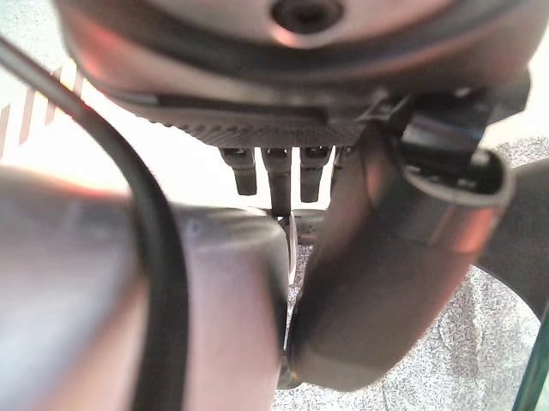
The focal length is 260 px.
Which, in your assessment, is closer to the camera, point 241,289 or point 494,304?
point 241,289

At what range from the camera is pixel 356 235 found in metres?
0.067

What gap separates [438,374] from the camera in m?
0.524

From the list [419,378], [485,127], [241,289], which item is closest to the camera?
[485,127]

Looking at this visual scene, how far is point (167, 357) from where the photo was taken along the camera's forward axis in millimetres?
54

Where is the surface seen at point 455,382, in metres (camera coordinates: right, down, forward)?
(0.339, 0.333, 0.527)

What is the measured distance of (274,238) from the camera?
100 millimetres

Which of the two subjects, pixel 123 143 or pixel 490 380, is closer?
pixel 123 143

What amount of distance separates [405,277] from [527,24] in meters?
0.054

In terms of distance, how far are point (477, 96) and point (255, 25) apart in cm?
4.6

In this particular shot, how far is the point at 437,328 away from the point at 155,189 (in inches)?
24.09

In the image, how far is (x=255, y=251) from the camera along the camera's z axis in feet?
0.278

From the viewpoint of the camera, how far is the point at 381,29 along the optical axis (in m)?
0.044

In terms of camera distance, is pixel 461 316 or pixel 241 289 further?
pixel 461 316

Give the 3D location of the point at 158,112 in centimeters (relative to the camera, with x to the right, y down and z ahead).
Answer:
(-3.0, -2.5, 6.1)

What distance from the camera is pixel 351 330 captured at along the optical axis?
81mm

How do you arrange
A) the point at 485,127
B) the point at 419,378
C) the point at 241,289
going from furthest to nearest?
the point at 419,378 > the point at 241,289 > the point at 485,127

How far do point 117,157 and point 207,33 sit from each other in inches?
1.35

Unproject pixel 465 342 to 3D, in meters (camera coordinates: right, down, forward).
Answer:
(0.357, 0.251, 0.527)

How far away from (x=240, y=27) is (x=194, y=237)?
45 mm

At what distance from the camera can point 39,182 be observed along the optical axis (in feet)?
0.168

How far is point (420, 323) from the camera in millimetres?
75

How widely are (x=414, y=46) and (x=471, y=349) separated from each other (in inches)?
26.18
